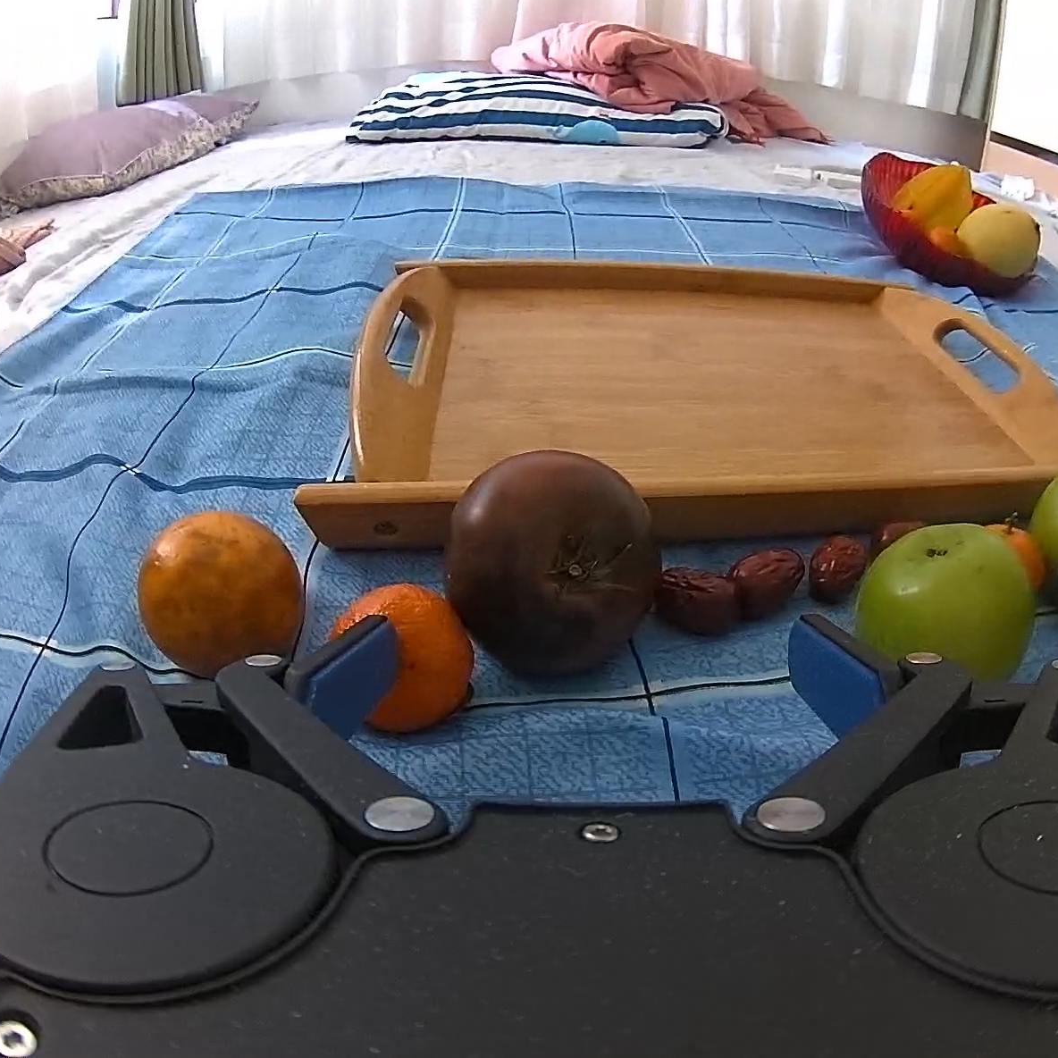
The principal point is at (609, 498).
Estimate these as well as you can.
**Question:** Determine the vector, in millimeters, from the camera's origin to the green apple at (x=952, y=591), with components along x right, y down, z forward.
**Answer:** (97, 37, 164)

